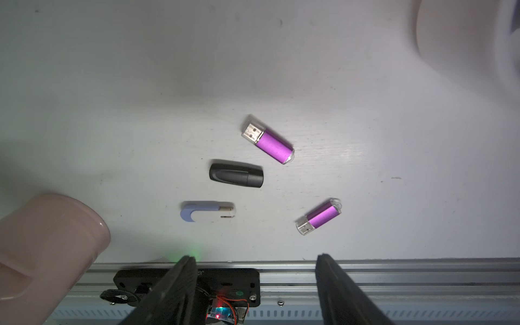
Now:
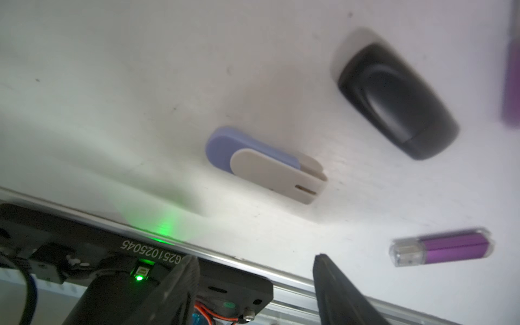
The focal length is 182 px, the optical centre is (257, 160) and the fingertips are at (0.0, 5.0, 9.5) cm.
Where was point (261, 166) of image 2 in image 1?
[204, 215]
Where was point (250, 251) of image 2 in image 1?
[232, 255]
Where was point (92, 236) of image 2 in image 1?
[157, 273]
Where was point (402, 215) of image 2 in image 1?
[286, 208]
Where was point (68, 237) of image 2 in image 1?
[147, 277]
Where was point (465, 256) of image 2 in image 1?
[331, 215]
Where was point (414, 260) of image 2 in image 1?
[308, 227]
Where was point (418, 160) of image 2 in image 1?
[260, 187]
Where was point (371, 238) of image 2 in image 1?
[283, 224]
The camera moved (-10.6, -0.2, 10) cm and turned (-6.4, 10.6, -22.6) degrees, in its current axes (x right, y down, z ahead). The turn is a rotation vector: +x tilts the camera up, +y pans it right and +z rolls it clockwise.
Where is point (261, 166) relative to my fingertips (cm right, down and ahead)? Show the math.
In image 1: (204, 215)
Lens distortion: small
Without the rotation = (204, 215) rotated by (6.4, -10.6, 22.6) degrees = (153, 165)
Shift in x = 153 − 261 = -108 px
Pixels from centre = 153 − 257 = -104 px
Depth = (focal length × move right − pixels from centre × move ahead) / shift = (182 × (-10.6) − (-104) × 10) / (-108) = (-1929.2 − (-1040)) / (-108) = -889.2 / (-108) = 8.2 cm
Right of the camera = (x − centre x) × depth / focal length = (261 − 257) × 8.2 / 182 = 0.2 cm
Down from the camera = (y − centre y) × depth / focal length = (166 − 160) × 8.2 / 182 = 0.3 cm
From the fingertips = (right, down, depth) − fingertips = (0.2, 0.3, 8.2) − (0.0, 5.0, 9.5) = (0.2, -4.7, -1.3) cm
Between the fingers? no
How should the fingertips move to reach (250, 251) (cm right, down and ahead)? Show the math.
In image 1: (232, 255)
Lens distortion: small
Without the rotation = (232, 255) rotated by (6.4, -10.6, 22.6) degrees = (167, 212)
Shift in x = 167 − 250 = -83 px
Pixels from centre = 167 − 257 = -90 px
Depth = (focal length × move right − pixels from centre × move ahead) / shift = (182 × (-10.6) − (-90) × 10) / (-83) = (-1929.2 − (-900)) / (-83) = -1029.2 / (-83) = 12.4 cm
Right of the camera ≈ -0.5 cm
Down from the camera ≈ 5.8 cm
From the fingertips = (right, down, depth) − fingertips = (-0.5, 5.8, 12.4) − (0.0, 5.0, 9.5) = (-0.5, 0.8, 2.9) cm
Between the fingers? no
